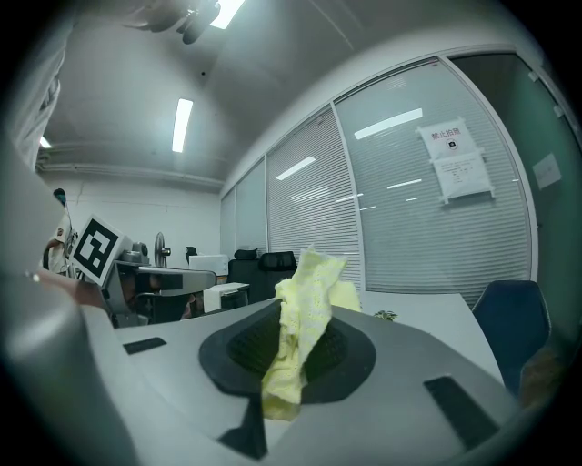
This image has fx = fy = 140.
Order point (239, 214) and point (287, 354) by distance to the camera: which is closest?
point (287, 354)
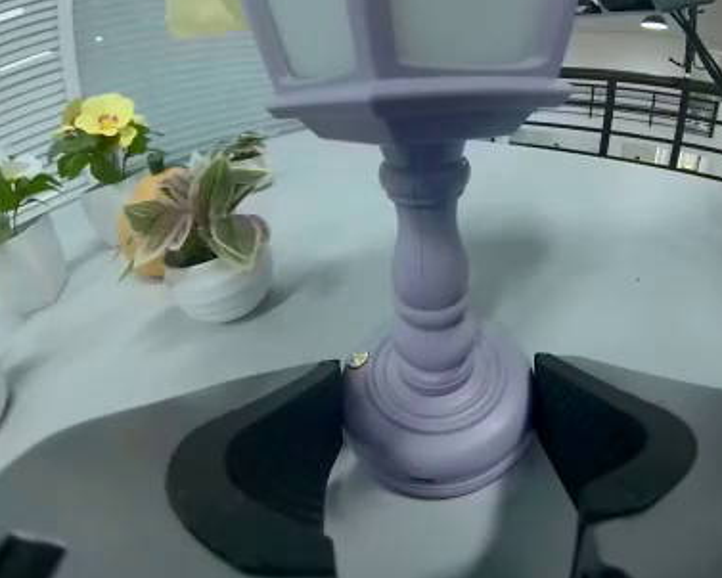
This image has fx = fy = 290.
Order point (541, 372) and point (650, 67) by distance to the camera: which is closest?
point (541, 372)
